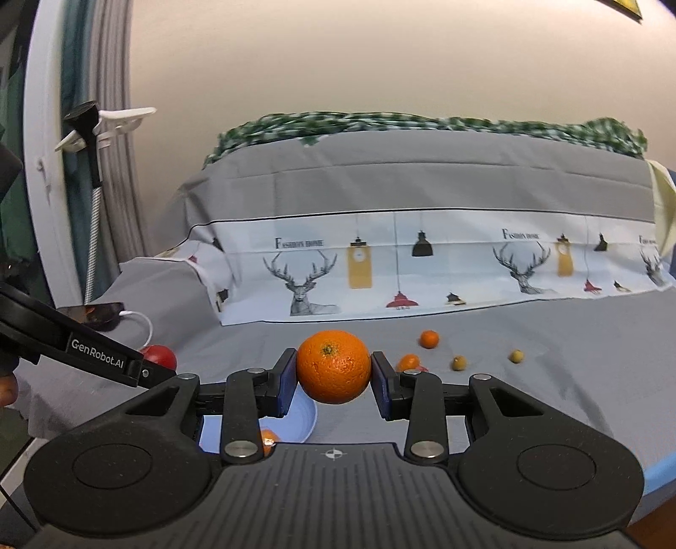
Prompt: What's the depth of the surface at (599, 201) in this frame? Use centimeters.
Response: 70.8 centimeters.

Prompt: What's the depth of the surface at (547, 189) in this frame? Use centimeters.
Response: 73.1 centimeters.

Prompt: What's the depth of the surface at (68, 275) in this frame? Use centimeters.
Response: 88.8 centimeters.

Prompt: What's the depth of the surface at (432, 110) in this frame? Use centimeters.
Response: 85.3 centimeters.

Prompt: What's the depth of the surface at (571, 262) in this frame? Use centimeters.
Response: 74.9 centimeters.

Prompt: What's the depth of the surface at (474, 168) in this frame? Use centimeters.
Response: 75.4 centimeters.

